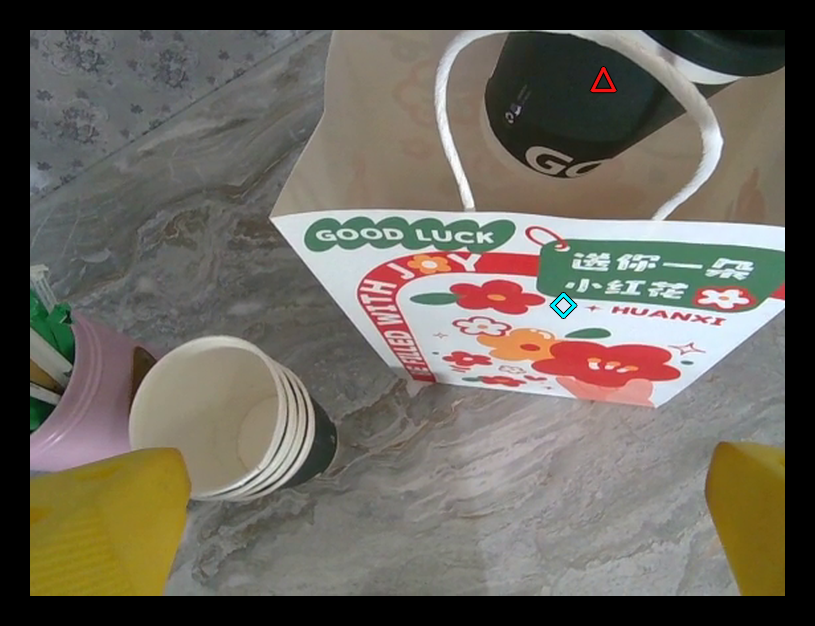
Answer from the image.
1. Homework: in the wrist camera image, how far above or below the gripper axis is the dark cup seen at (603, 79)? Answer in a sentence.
To bring the jaws onto the dark cup seen at (603, 79) vertically in the wrist view, the gripper should travel 5.8 centimeters up.
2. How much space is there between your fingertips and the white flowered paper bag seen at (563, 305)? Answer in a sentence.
From the end effector fingertips to the white flowered paper bag seen at (563, 305) it is 16.9 centimeters.
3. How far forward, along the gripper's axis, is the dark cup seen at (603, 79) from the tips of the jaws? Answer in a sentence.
The dark cup seen at (603, 79) lies ahead of the gripper tips, along the gripper axis, by 10.7 centimeters.
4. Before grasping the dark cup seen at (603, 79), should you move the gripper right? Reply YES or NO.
YES
